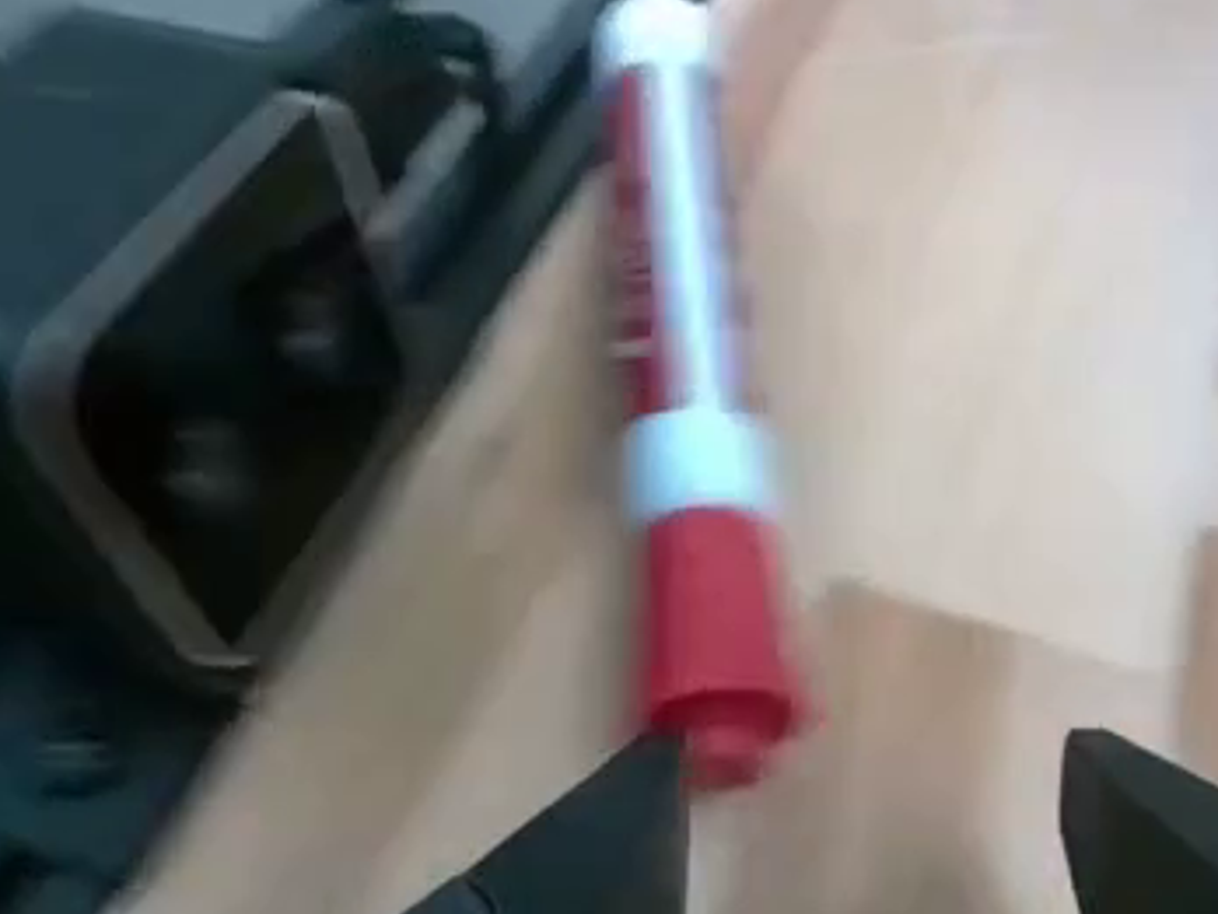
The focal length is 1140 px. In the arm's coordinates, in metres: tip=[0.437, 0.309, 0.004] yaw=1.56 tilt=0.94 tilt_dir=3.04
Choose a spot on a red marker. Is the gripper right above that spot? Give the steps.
Red marker: pixel (698, 439)
Where the gripper would land: (854, 818)
Offset right in the picture ≈ -0.019 m
Offset up in the picture ≈ 0.040 m
Picture right, in the arm's axes = (cos(yaw), sin(yaw)) = (cos(1.56), sin(1.56)) = (0.011, 1.000)
Picture up, in the arm's axes = (-sin(yaw), cos(yaw)) = (-1.000, 0.011)
Move = offset right × picture right + offset up × picture up = -0.019 × (0.011, 1.000) + 0.040 × (-1.000, 0.011) = (-0.040, -0.019) m
New position = tip + move = (0.437, 0.309) + (-0.040, -0.019) = (0.397, 0.290) m
Length of the move = √((-0.040)² + (-0.019)²) = 0.044 m
Lined up (within 0.02 m)? 0.044 ≥ 0.02, so no
